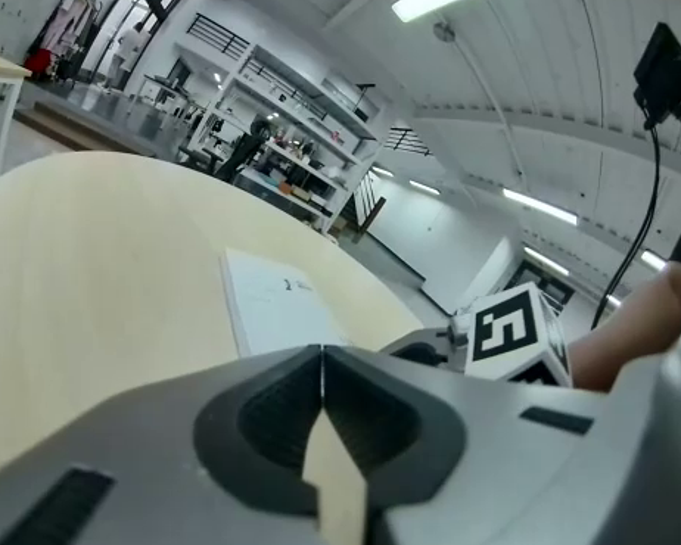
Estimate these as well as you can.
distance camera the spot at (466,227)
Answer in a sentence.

That's 4.63 m.

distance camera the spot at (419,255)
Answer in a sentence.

That's 5.36 m.

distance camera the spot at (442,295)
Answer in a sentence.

That's 5.02 m.

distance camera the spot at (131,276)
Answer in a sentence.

That's 0.19 m.

